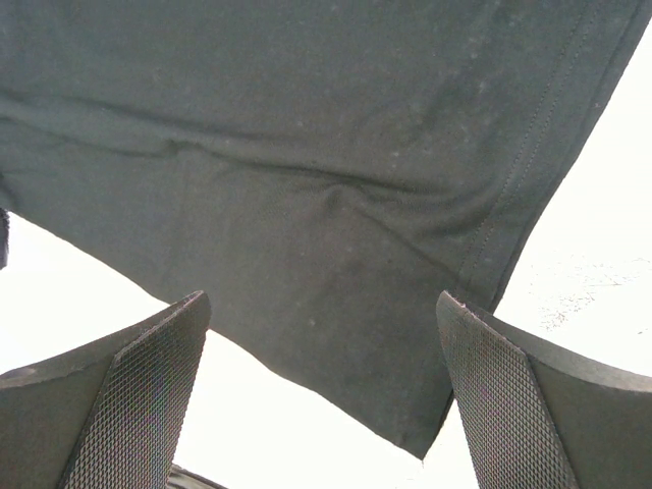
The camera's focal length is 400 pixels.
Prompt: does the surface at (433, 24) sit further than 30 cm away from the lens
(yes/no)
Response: no

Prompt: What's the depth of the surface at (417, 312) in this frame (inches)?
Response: It's about 8.8 in away.

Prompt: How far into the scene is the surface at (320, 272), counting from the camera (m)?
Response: Somewhere near 0.243 m.

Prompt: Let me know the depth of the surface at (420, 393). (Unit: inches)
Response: That's 9.1 in.

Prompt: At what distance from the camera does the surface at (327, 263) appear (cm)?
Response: Estimated at 24.0 cm.

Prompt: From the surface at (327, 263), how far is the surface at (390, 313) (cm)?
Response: That's roughly 4.7 cm.

